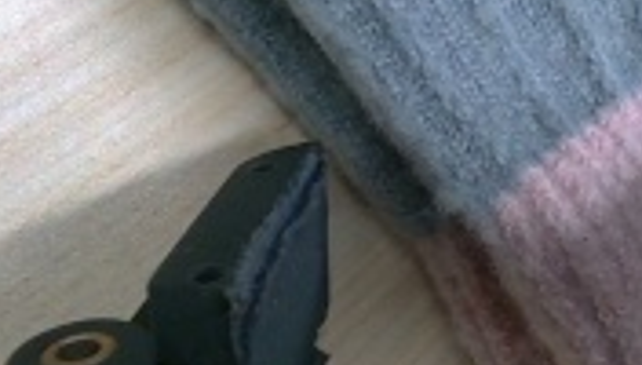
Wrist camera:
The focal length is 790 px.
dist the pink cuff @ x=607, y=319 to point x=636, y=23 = 0.045m
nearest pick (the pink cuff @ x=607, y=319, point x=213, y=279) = Point x=213, y=279
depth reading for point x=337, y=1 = 0.099m
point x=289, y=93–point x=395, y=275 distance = 0.030m
